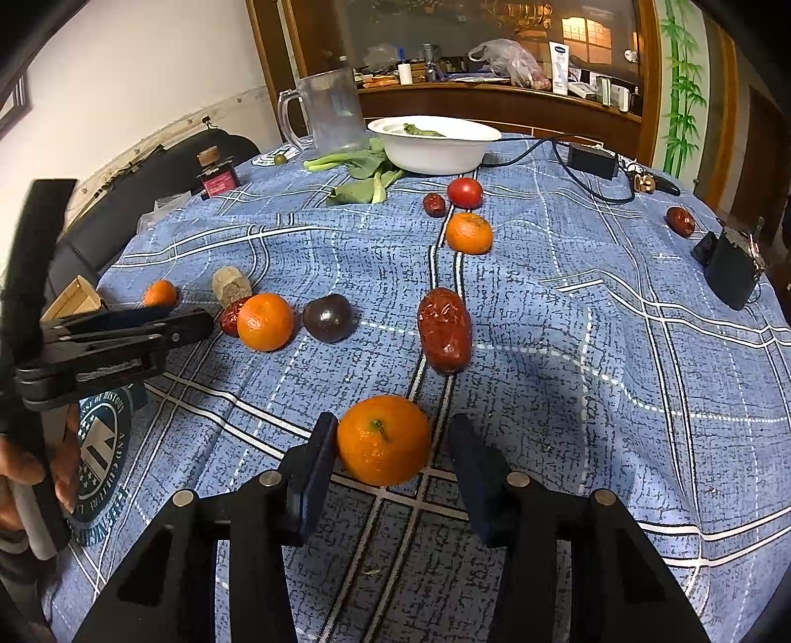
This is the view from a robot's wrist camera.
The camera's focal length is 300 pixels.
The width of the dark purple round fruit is 2.8 centimetres.
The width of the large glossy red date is 2.5 centimetres.
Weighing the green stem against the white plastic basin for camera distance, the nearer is the green stem.
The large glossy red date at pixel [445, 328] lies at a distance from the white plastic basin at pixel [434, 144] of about 22.0 centimetres.
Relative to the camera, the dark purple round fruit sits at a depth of 15.6 centimetres.
